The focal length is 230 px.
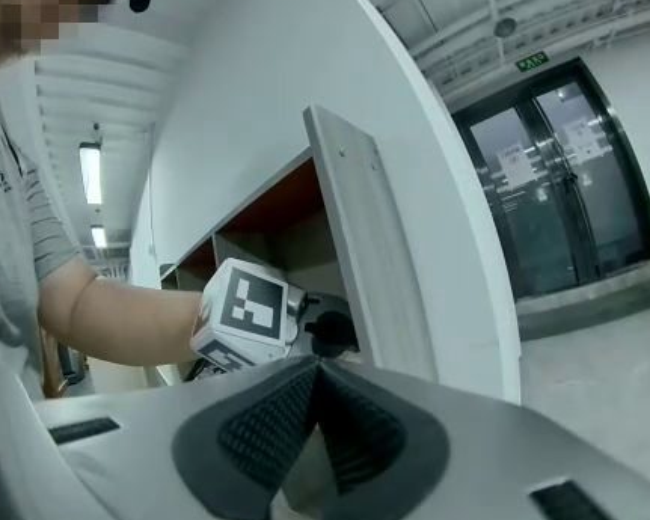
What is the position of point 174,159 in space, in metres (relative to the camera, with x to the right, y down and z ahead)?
(-0.803, -0.521, 1.007)

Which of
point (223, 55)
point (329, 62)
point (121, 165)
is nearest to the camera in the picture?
point (329, 62)

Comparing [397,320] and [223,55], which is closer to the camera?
[397,320]

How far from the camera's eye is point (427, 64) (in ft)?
4.67

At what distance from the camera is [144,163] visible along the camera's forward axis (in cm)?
186.2

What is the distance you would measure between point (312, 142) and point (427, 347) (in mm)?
253

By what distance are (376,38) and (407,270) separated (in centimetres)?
35.3

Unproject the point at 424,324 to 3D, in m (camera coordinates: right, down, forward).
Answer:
(0.117, 0.078, 0.255)

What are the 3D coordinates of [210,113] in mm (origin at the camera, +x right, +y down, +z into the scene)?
(-412, -514, 665)

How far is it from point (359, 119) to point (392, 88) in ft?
0.22

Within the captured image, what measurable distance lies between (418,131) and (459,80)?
2.50 metres

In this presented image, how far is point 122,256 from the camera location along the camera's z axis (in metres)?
4.13

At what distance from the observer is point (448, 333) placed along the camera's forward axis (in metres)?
0.25

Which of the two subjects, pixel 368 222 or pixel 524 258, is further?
pixel 524 258

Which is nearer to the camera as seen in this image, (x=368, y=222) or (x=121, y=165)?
(x=368, y=222)

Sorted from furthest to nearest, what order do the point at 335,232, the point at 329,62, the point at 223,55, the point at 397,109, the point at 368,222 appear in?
1. the point at 223,55
2. the point at 329,62
3. the point at 397,109
4. the point at 368,222
5. the point at 335,232

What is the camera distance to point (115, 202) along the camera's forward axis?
2533 mm

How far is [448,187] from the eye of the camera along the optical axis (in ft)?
0.77

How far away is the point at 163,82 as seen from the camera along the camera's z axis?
1.20 meters

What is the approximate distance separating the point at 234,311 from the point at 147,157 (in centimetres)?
248.7

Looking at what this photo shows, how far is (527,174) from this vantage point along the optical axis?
5.819 ft

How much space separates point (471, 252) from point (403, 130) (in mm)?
174

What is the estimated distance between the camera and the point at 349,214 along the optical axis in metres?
0.19
